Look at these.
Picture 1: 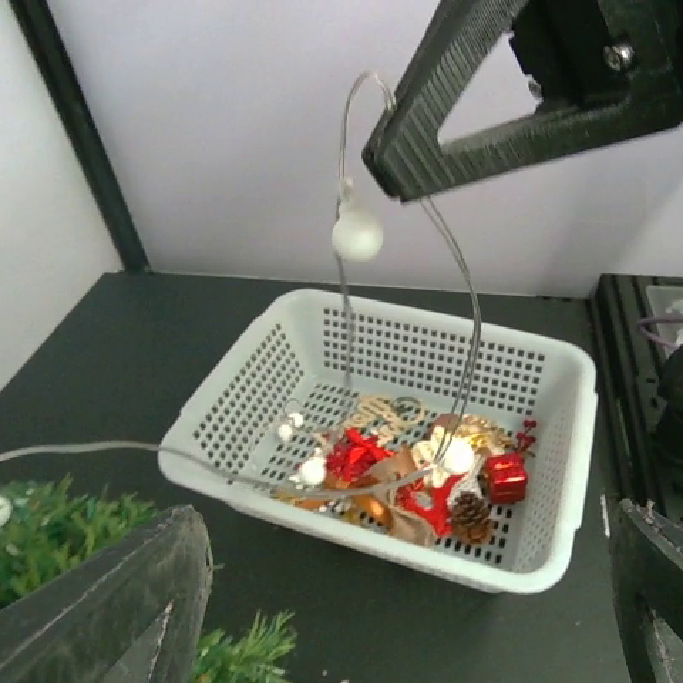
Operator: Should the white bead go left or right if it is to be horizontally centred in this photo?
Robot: Left
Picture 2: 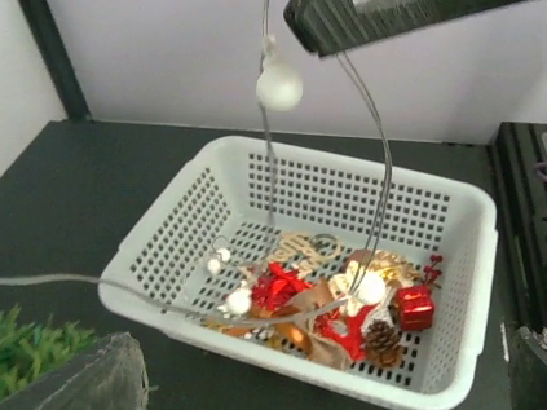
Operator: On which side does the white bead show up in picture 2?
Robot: Right
